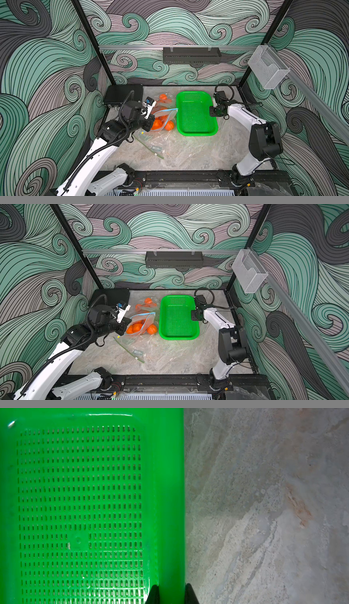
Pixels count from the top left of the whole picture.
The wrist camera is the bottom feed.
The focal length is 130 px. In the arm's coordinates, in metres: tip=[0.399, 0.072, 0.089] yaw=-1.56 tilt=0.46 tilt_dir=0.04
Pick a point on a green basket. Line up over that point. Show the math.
Green basket: pixel (171, 501)
Going straight down, the gripper lands at: (170, 591)
Offset right in the image ≈ 0.001 m
Offset up in the image ≈ 0.058 m
Image right, in the arm's axes = (cos(yaw), sin(yaw)) = (cos(-1.56), sin(-1.56)) = (0.011, -1.000)
Image up, in the arm's axes = (-sin(yaw), cos(yaw)) = (1.000, 0.011)
Move = offset right × image right + offset up × image up = 0.001 × (0.011, -1.000) + 0.058 × (1.000, 0.011) = (0.058, 0.000) m
Target = tip + move = (0.399, 0.072) + (0.058, 0.000) = (0.457, 0.072) m
Distance to move = √(0.058² + 0.000²) = 0.058 m
Lined up to begin with (within 0.02 m)? 0.058 ≥ 0.02, so no
